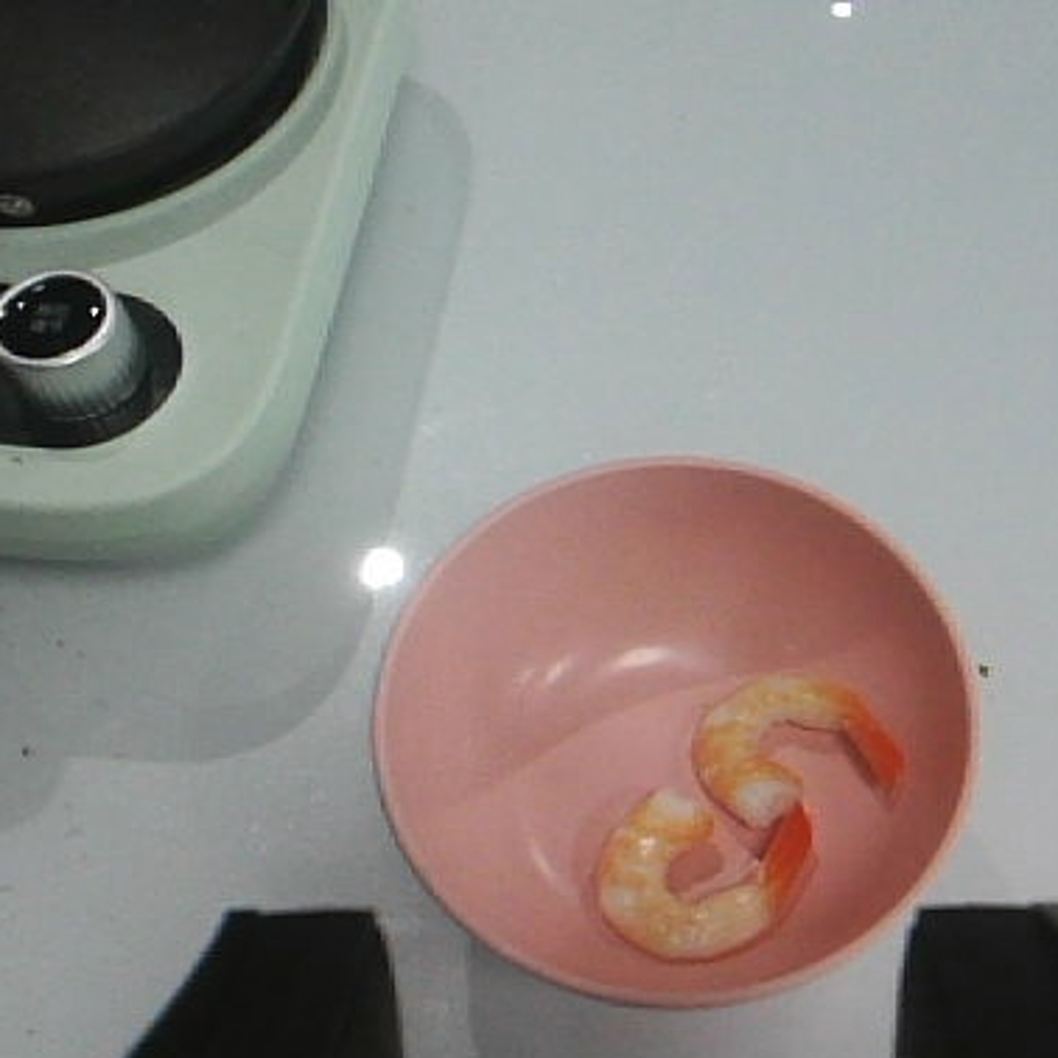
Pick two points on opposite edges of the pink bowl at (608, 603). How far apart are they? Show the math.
Physical size ≈ 13.2 cm
Edge pixels: (376, 733), (975, 733)
Size in pixels = 975 − 376 = 599 px
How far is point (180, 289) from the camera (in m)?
0.369
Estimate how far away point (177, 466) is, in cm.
34.1
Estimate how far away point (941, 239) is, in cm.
45.1
